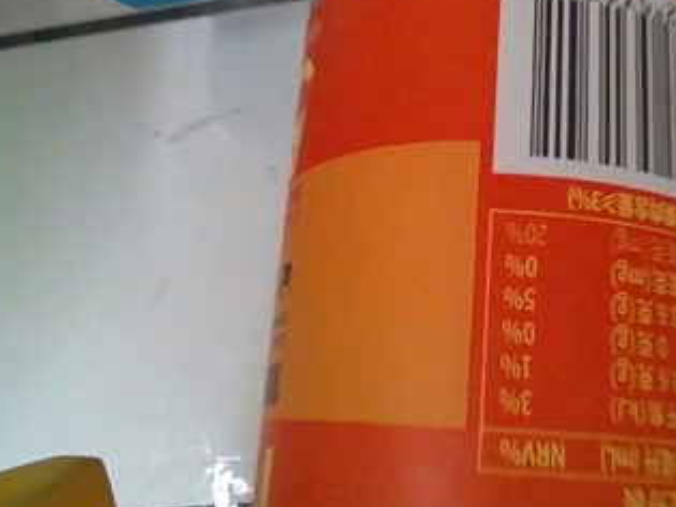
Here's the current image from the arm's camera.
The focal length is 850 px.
What's the depth to the orange-labelled bottle at pixel (494, 370)?
a: 5.4 cm
b: 7.8 cm
=> b
Compute the depth of the spot at pixel (211, 170) in camera coordinates.
a: 16.4 cm
b: 8.3 cm
=> a
distance from camera to the spot at pixel (604, 467)?
a: 11.8 cm
b: 7.6 cm
=> b
So how far away from us is the spot at pixel (619, 392) in this picture?
a: 17.4 cm
b: 7.8 cm
c: 11.6 cm
=> b
